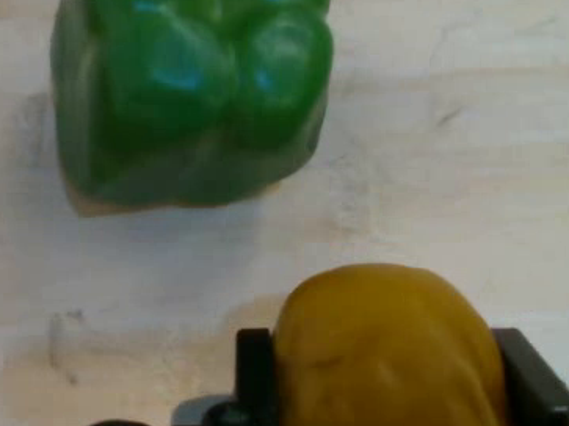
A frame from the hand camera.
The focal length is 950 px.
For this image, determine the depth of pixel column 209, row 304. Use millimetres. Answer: 269 mm
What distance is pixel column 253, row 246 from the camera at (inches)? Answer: 10.7 in
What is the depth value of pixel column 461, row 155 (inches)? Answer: 10.9 in
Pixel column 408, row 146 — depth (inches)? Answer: 11.0 in
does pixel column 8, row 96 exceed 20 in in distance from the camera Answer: no
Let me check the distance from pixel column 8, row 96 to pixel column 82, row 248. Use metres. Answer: 0.053 m
